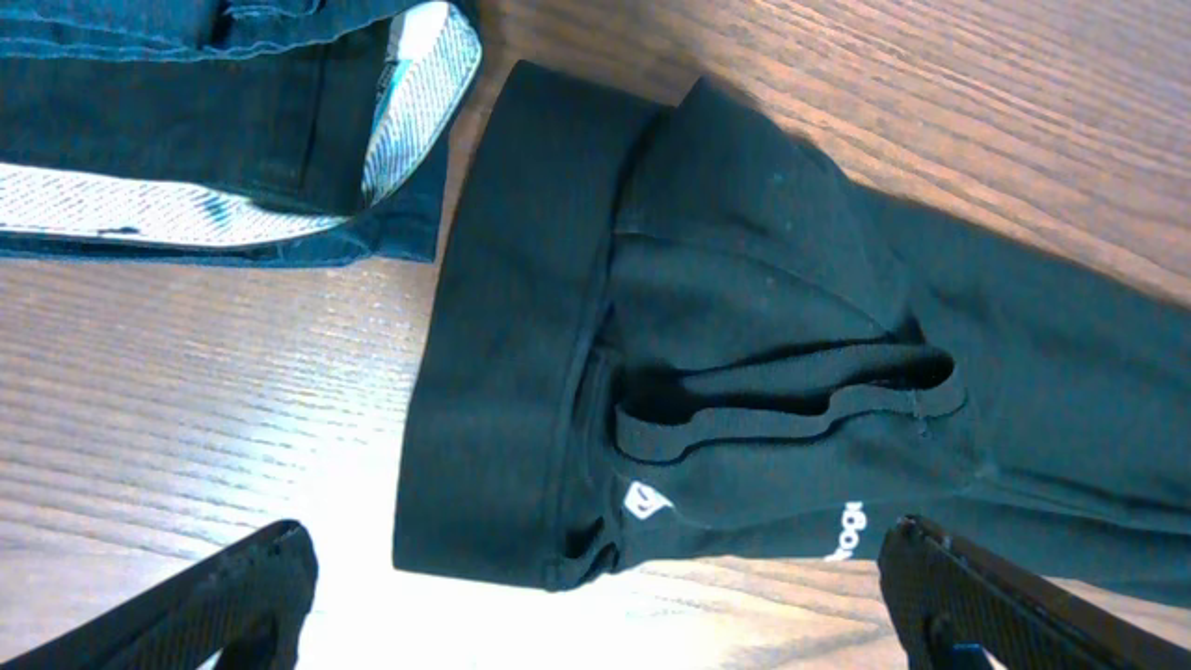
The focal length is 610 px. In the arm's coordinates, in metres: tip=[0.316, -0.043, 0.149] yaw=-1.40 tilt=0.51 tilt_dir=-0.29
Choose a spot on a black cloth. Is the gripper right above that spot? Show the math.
Black cloth: pixel (754, 363)
Spot straight below the gripper: (505, 416)
Gap right in the image: about 0.110 m
Gap up in the image: about 0.022 m
Image right, in the arm's axes = (cos(yaw), sin(yaw)) = (cos(-1.40), sin(-1.40)) = (0.170, -0.985)
Image up, in the arm's axes = (-sin(yaw), cos(yaw)) = (0.985, 0.170)
Move = gap right * image right + gap up * image up = 0.110 * (0.170, -0.985) + 0.022 * (0.985, 0.170) = (0.040, -0.105) m
Target = tip + move = (0.316, -0.043) + (0.040, -0.105) = (0.356, -0.148) m
Distance to move = sqrt(0.040^2 + (-0.105)^2) = 0.112 m
Lined up (within 0.02 m)? 0.112 >= 0.02, so no
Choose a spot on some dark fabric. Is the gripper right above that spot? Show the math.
Dark fabric: pixel (213, 36)
Spot straight below the gripper: (505, 416)
Gap right in the image: about -0.089 m
Gap up in the image: about 0.116 m
Image right, in the arm's axes = (cos(yaw), sin(yaw)) = (cos(-1.40), sin(-1.40)) = (0.170, -0.985)
Image up, in the arm's axes = (-sin(yaw), cos(yaw)) = (0.985, 0.170)
Move = gap right * image right + gap up * image up = -0.089 * (0.170, -0.985) + 0.116 * (0.985, 0.170) = (0.099, 0.107) m
Target = tip + move = (0.316, -0.043) + (0.099, 0.107) = (0.415, 0.064) m
Distance to move = sqrt(0.099^2 + 0.107^2) = 0.146 m
Lined up (within 0.02 m)? 0.146 >= 0.02, so no
